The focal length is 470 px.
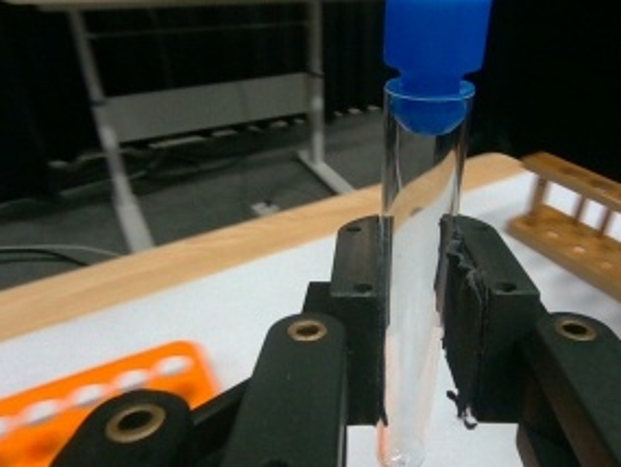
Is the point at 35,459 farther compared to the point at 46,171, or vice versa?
the point at 46,171

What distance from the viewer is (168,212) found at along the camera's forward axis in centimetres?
176.2

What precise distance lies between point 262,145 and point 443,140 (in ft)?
7.274

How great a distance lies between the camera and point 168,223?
1698 millimetres

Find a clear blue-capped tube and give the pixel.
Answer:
[419,273]

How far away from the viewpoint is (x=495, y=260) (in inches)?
3.18

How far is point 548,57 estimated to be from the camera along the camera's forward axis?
3.956 ft

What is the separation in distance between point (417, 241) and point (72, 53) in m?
2.123

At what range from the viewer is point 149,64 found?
5.940 feet

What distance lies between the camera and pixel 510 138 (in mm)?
1393

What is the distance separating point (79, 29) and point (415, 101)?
63.20 inches

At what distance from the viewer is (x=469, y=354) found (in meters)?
0.078

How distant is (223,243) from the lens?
0.516m

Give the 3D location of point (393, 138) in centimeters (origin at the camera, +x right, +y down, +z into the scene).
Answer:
(1.3, -1.5, 7.4)

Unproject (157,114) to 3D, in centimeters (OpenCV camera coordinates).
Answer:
(-51.1, -40.4, 168.9)

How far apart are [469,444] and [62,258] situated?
5.011 ft

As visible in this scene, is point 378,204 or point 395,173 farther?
point 378,204

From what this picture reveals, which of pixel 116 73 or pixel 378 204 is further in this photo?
pixel 116 73
